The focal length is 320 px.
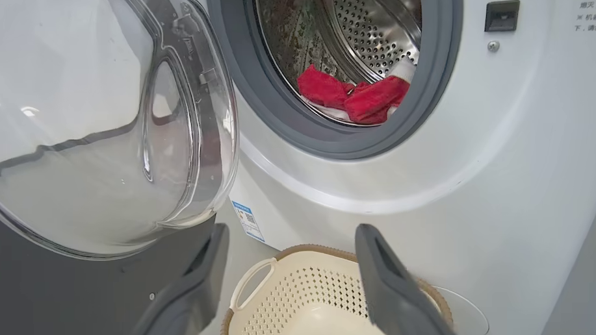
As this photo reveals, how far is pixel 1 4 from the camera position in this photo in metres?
0.189

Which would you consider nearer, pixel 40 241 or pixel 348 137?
pixel 40 241

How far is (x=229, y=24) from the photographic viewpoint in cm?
45.8

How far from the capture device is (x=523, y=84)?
261 millimetres

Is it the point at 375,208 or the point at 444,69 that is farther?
the point at 375,208

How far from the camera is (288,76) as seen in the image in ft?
1.779

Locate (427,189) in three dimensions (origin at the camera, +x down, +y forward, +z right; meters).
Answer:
(0.026, 0.377, 0.149)

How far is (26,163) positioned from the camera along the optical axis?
0.202 metres

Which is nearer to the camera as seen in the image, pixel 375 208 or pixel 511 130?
pixel 511 130

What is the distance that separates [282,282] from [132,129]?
15.45 inches

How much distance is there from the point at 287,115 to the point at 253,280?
33.1 cm

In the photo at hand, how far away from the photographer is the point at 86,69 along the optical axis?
230 millimetres

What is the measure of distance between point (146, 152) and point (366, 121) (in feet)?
1.044

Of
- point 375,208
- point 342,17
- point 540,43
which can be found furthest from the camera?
point 342,17

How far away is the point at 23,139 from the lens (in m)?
0.198

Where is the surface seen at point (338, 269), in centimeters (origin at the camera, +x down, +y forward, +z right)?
(17.5, 54.3, 7.0)

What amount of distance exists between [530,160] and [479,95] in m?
0.070

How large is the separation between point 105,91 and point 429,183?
335 mm

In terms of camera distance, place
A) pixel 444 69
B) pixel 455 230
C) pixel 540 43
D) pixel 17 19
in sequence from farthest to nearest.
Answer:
pixel 455 230
pixel 444 69
pixel 540 43
pixel 17 19

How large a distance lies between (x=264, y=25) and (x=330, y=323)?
526 mm

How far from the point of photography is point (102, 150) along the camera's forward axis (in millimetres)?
237

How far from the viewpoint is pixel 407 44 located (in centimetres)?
63.8

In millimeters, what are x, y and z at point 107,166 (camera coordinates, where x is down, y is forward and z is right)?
(0, 240, -148)
